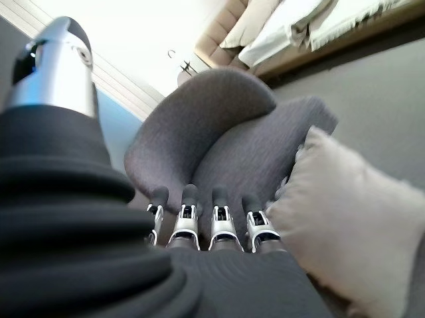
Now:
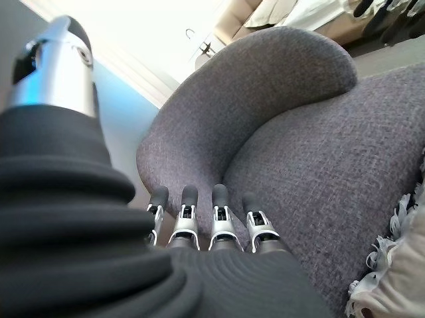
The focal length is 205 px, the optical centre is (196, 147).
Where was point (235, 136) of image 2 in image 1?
[202, 143]
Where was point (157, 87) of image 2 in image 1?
[143, 99]
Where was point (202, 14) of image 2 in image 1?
[182, 36]
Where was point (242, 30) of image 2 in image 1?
[218, 49]
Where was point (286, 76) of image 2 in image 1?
[233, 100]
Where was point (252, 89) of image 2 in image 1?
[213, 108]
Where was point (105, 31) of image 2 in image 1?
[95, 50]
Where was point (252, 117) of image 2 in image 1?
[214, 128]
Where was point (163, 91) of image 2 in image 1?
[148, 103]
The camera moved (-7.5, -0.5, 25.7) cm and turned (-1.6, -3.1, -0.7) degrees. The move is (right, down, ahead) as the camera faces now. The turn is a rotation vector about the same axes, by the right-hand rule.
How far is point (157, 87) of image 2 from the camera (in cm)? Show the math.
Match in image 1: (143, 99)
Lens distortion: small
Without the rotation = (143, 99) rotated by (1.6, 3.1, 0.7) degrees = (155, 93)
Shift in y = 93 - 87 = 6 px, too small to triangulate
Estimated depth ≈ 214.5 cm
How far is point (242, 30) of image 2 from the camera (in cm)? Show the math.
Match in image 1: (218, 49)
Lens distortion: small
Without the rotation = (218, 49) rotated by (1.6, 3.1, 0.7) degrees = (231, 41)
Shift in x = 231 - 242 = -11 px
Pixels from centre = 231 - 196 = 35 px
Depth = (focal length × move right - pixels from centre × move ahead) / shift = (205 × (-7.5) - 35 × 25.7) / (-11) = (-1537.5 - 899.5) / (-11) = -2437 / (-11) = 221.5 cm
